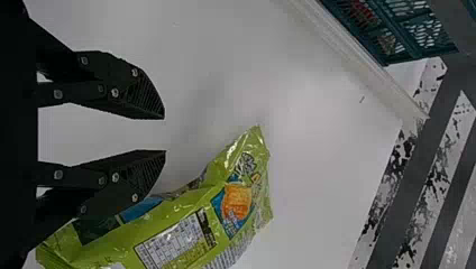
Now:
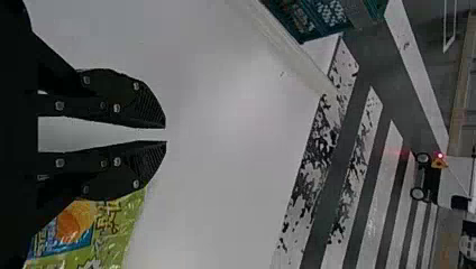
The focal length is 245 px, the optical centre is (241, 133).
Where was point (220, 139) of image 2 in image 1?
[294, 169]
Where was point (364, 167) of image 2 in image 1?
[445, 184]
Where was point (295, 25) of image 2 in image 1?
[381, 47]
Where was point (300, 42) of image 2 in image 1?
[384, 64]
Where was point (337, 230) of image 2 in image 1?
[406, 253]
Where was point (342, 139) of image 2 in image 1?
[419, 153]
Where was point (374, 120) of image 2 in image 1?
[463, 130]
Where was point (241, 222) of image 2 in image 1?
[310, 252]
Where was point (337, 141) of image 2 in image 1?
[412, 153]
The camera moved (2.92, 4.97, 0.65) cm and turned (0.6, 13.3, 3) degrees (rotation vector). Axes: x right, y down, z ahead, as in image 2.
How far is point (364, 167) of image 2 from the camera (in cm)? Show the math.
Same point in image 1: (445, 184)
Lens distortion: small
With the camera's turn undone = (445, 184) rotated by (-0.6, -13.3, -3) degrees = (365, 171)
Parallax in y = 171 − 167 = 4 px, too small to triangulate
Depth by eye ≈ 250.9 cm
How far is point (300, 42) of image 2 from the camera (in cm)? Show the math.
Same point in image 1: (384, 64)
Lens distortion: small
With the camera's turn undone = (384, 64) rotated by (-0.6, -13.3, -3) degrees = (312, 68)
Parallax in y = 68 − 42 = 26 px
Pixels from centre = 68 − 133 = -65 px
Depth = (focal length × move down − pixels from centre × move ahead) ÷ parallax = (245 × 4.97 − (-65) × 0.65) ÷ 26 = (1217.65 − (-42.25)) ÷ 26 = 1259.9 ÷ 26 = 48.5 cm
